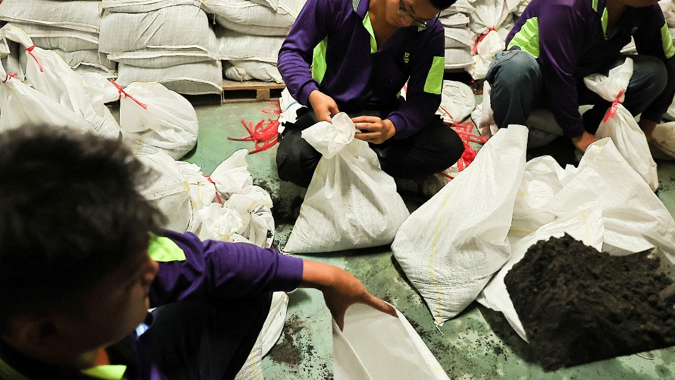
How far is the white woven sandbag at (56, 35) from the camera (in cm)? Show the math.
Edges: (15, 25), (98, 36)
Real size ~ 38.6 cm
Apparent size = sqrt((98 - 15)**2 + (36 - 25)**2) = 84 px
Focal length ~ 520 px
Depth = focal length * real size / apparent size = 520 * 38.6 / 84 = 239.0 cm
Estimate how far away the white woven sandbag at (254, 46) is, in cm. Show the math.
Edges: (215, 32), (283, 41)
Real size ~ 32.6 cm
Apparent size = sqrt((283 - 215)**2 + (41 - 32)**2) = 69 px
Depth = focal length * real size / apparent size = 520 * 32.6 / 69 = 245.7 cm
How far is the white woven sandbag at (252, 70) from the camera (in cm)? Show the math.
Edges: (222, 70), (280, 74)
Real size ~ 27.8 cm
Apparent size = sqrt((280 - 222)**2 + (74 - 70)**2) = 58 px
Depth = focal length * real size / apparent size = 520 * 27.8 / 58 = 249.2 cm
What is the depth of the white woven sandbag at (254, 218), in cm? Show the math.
Edges: (241, 190), (270, 245)
Real size ~ 21.0 cm
Apparent size = sqrt((270 - 241)**2 + (245 - 190)**2) = 62 px
Depth = focal length * real size / apparent size = 520 * 21.0 / 62 = 176.1 cm
